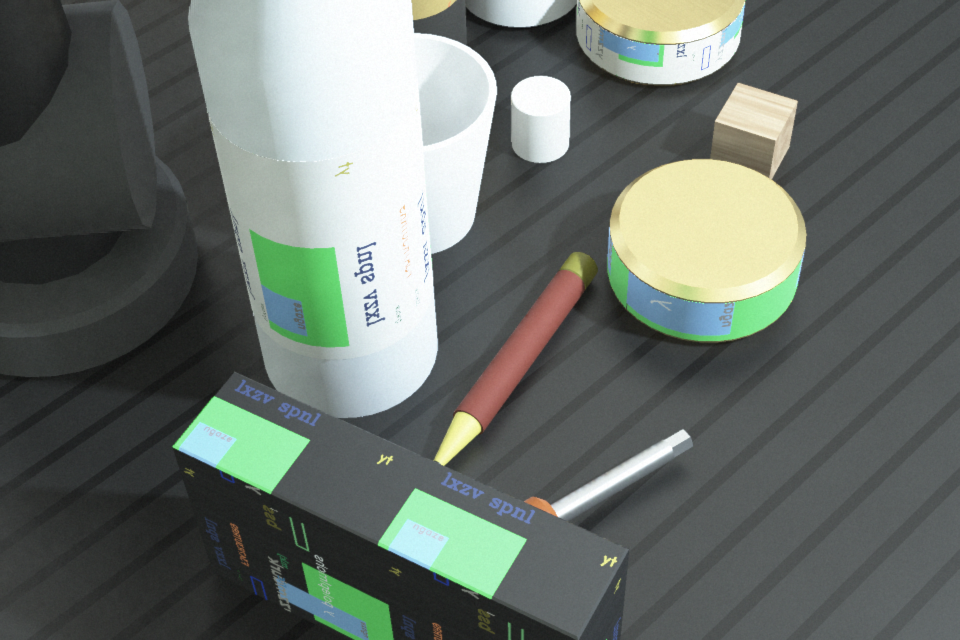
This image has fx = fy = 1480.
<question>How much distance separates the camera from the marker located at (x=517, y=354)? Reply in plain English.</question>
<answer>I'd say 62.6 centimeters.</answer>
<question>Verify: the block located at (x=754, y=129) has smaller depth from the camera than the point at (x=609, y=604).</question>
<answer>Nope</answer>
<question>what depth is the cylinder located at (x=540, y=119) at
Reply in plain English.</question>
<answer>69.6 centimeters.</answer>
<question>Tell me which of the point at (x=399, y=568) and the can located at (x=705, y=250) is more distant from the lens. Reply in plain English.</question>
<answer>The farther one is the can located at (x=705, y=250).</answer>
